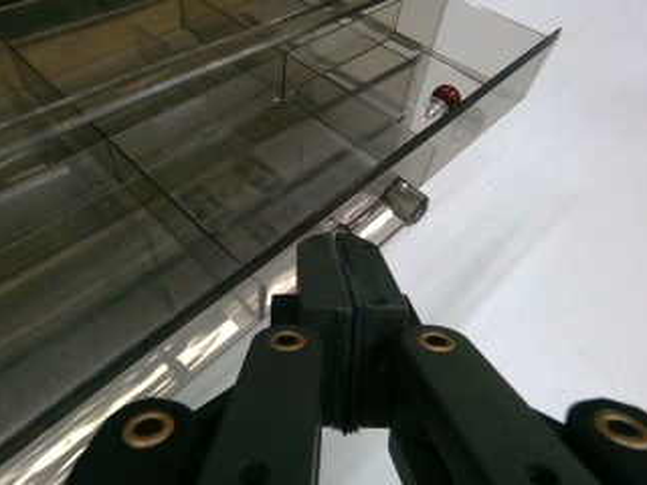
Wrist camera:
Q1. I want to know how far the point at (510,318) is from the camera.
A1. 8.2 inches

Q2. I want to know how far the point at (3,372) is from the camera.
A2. 6.3 inches

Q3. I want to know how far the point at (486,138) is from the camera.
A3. 11.4 inches

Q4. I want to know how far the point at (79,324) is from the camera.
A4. 7.0 inches

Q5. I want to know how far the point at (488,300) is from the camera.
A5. 8.4 inches

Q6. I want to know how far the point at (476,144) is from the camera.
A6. 11.2 inches

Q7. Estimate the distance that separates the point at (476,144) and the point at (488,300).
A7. 4.6 inches

